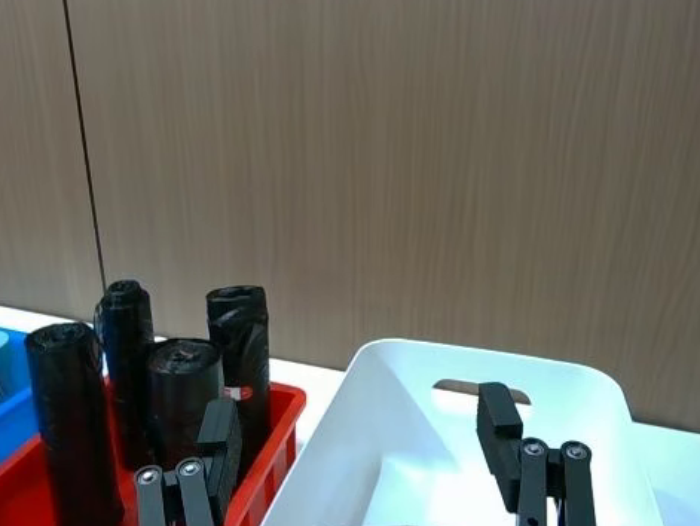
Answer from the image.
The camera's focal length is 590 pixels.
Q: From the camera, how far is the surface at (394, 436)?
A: Along the camera's viewing axis, the surface at (394, 436) is 19.5 inches out.
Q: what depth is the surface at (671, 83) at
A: The estimated depth of the surface at (671, 83) from the camera is 18.0 inches.
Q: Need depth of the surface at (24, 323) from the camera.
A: The depth of the surface at (24, 323) is 29.7 inches.
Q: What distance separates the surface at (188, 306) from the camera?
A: The distance from the camera to the surface at (188, 306) is 27.5 inches.
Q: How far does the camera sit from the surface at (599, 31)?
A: The surface at (599, 31) lies at roughly 18.1 inches from the camera.
